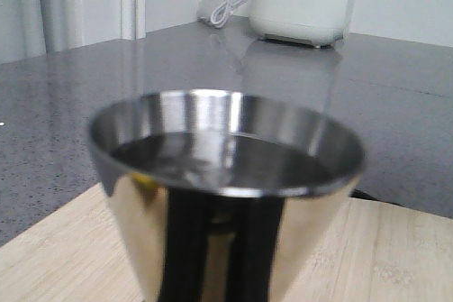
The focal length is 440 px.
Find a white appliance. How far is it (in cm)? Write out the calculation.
Pixel: (299, 20)
Edges: (249, 23), (348, 23)
Size in pixels = 348 - 249 = 99 px
Real size ≈ 20.3 cm
Depth = focal length * real size / size in pixels = 440 * 20.3 / 99 = 90.2 cm
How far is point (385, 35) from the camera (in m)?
1.149
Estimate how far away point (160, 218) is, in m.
0.062
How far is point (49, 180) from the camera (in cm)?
33.6
